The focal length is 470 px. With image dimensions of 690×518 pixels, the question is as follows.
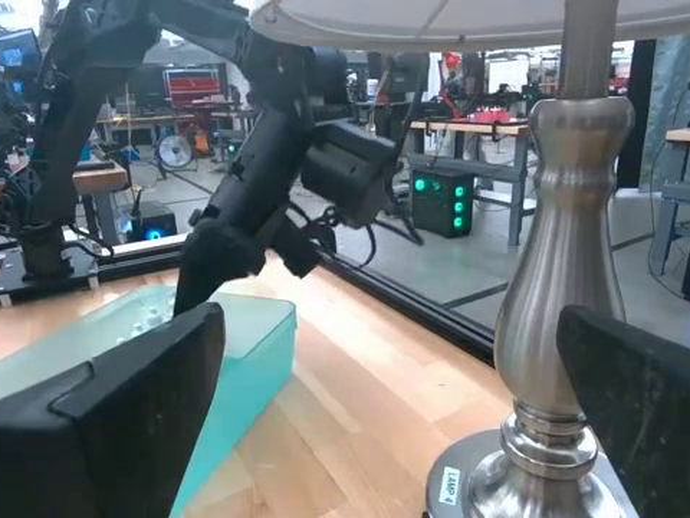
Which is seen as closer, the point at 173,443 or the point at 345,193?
the point at 173,443

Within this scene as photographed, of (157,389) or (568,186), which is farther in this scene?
(568,186)

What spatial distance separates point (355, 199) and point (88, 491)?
1.097 feet

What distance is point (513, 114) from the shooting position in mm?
3614

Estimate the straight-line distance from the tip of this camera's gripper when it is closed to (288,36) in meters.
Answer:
0.169

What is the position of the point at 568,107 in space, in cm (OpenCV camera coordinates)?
(8.9, -6.0, 18.4)

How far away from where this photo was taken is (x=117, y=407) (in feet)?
0.224

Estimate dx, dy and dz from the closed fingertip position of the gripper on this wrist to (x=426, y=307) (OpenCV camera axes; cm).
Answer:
(8.5, 3.8, 44.1)

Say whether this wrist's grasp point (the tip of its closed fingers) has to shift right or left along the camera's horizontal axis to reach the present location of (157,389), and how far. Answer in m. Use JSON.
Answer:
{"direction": "left", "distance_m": 0.043}

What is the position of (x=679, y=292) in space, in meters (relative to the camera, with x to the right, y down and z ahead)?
(1.999, 0.202, 2.751)

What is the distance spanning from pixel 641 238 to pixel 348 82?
4.026 metres

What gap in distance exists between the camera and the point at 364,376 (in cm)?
44.3

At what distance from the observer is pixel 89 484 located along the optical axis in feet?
0.207

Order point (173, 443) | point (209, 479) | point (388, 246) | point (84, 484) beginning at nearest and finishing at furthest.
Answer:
1. point (84, 484)
2. point (173, 443)
3. point (209, 479)
4. point (388, 246)

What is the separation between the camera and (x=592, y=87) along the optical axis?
0.594 feet

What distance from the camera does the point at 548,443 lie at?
22.7 cm

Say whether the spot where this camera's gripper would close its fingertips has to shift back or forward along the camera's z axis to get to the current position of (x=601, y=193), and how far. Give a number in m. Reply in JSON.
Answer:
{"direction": "forward", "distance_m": 0.084}

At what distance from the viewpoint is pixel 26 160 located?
639mm

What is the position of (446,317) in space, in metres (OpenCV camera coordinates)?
(0.114, 0.066, 0.525)

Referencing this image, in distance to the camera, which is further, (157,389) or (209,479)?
(209,479)

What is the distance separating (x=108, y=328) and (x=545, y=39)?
42.3 centimetres

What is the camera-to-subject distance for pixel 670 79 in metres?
3.583

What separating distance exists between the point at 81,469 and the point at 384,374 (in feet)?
1.307

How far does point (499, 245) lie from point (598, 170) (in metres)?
3.568

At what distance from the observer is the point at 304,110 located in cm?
38.1

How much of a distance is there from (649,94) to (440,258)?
7.204ft

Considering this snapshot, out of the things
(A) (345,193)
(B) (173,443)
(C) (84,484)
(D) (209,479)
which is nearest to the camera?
(C) (84,484)
